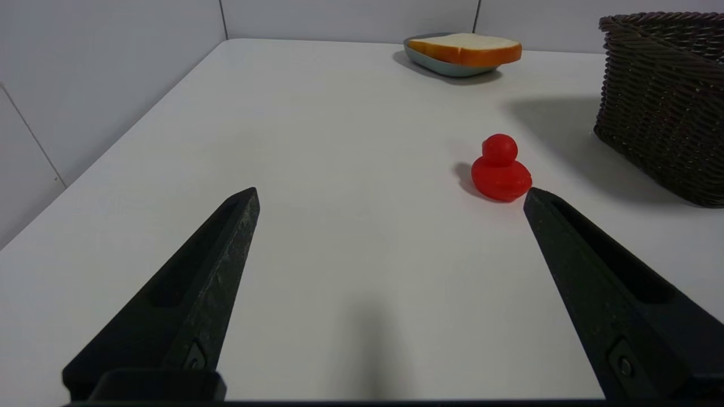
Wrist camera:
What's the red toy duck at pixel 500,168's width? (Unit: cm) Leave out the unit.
4.0
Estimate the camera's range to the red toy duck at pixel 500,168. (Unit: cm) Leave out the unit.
29.3
